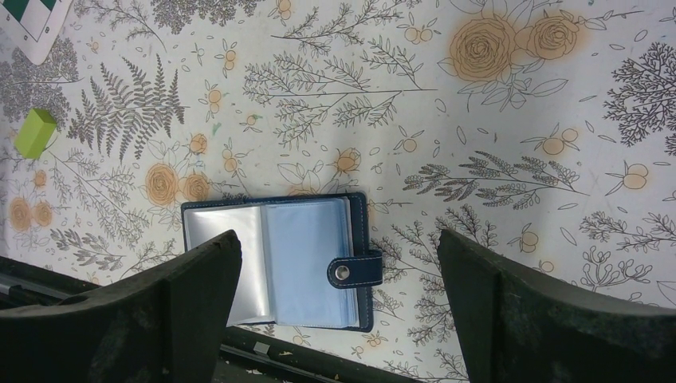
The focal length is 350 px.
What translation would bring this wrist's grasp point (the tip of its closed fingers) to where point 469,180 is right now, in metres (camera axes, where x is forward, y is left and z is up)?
(0.082, -0.087, 0.028)

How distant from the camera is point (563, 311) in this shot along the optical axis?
0.065 m

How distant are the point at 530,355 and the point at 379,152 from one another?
0.614ft

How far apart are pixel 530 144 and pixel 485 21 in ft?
0.280

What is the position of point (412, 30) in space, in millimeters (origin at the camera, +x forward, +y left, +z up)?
(239, -50, 115)

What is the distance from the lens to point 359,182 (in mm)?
257

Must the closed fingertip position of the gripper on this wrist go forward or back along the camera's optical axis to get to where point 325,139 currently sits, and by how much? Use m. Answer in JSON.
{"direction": "forward", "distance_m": 0.114}

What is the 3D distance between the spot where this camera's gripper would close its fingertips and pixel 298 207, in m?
0.116

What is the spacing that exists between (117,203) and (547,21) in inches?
15.39

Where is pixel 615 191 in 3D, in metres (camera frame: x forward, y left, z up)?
(0.204, -0.164, 0.002)

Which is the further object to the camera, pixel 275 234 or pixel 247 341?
pixel 247 341

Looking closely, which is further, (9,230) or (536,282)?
(9,230)

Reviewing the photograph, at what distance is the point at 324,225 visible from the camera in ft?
0.836

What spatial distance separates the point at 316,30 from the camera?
262mm

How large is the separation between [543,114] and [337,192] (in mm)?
147

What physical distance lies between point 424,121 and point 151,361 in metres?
0.210

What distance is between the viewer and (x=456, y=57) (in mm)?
230

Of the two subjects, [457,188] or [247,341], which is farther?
[247,341]

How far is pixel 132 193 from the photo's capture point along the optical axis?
13.08 inches

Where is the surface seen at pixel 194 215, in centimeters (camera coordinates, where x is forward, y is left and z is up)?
(27.2, 11.7, -1.6)

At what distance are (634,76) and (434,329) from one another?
0.200 meters

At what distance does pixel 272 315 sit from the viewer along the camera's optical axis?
0.897 feet

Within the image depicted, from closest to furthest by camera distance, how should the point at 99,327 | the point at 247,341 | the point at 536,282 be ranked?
the point at 99,327
the point at 536,282
the point at 247,341

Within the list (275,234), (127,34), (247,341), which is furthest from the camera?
(127,34)

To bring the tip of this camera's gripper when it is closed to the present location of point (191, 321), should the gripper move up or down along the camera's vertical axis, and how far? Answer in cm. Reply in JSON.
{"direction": "down", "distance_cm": 1.9}

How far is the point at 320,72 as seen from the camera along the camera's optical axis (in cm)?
26.2

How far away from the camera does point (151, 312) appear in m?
0.080
